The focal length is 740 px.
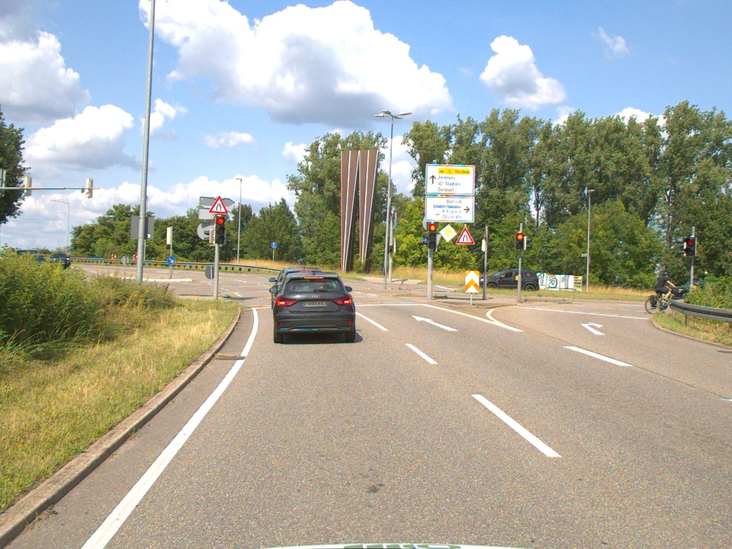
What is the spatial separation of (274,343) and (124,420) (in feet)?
27.0

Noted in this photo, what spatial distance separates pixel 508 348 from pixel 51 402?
9.17 meters

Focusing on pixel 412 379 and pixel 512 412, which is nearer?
pixel 512 412

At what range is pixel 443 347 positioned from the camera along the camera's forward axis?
47.3 feet

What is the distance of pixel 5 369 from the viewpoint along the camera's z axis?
839 centimetres

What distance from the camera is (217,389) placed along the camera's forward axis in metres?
9.52

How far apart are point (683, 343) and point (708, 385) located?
279 inches

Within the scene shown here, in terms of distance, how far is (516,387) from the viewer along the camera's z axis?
32.0ft

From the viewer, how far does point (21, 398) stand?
7425 millimetres

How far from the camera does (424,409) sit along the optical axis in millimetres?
8194

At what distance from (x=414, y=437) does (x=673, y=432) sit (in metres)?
2.61

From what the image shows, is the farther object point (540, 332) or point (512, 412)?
point (540, 332)

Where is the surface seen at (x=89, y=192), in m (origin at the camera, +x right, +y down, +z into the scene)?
(-17.62, -4.95, 47.00)

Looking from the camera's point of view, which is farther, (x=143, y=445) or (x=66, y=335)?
(x=66, y=335)

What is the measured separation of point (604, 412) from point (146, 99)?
15640 millimetres

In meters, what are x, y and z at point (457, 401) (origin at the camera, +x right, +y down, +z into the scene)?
(1.07, 1.42, 8.64)

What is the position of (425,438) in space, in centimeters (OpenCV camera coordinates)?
(55, 144, 682)

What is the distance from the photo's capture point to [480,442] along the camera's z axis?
6676 millimetres

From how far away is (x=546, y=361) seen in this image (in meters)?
12.6

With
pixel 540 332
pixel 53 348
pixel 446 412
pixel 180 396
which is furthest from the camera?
pixel 540 332

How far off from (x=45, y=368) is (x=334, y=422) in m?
3.94

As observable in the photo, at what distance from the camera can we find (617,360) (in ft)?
42.1

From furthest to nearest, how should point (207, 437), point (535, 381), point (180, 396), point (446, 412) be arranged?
point (535, 381), point (180, 396), point (446, 412), point (207, 437)
